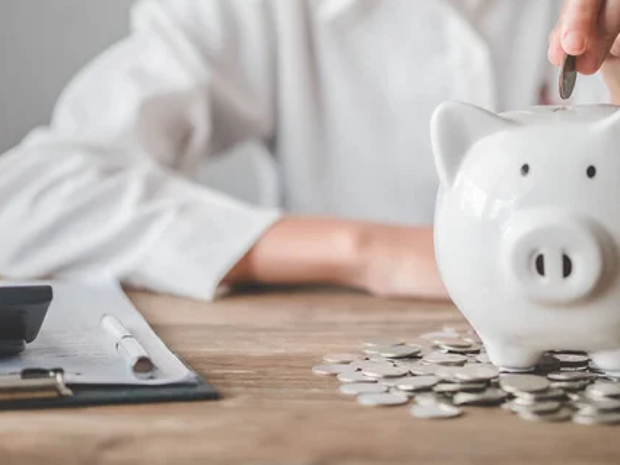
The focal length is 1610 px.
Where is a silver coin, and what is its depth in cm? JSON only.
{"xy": [435, 411], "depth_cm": 73.1}
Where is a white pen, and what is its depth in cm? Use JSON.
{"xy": [127, 344], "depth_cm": 81.1}
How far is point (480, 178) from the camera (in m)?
0.77
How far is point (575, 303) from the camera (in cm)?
75.9
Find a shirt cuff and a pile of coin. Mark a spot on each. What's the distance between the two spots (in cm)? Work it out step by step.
Shirt cuff: at (200, 242), depth ≈ 113.3 cm
Pile of coin: at (544, 388), depth ≈ 75.9 cm
Gap in the image plane ≈ 20.8 cm
Depth gap = 113.3 - 75.9 = 37.4 cm
Total distance = √(gap in the image plane² + depth gap²) = √(20.8² + 37.4²) = 42.8 cm
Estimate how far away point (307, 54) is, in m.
1.42
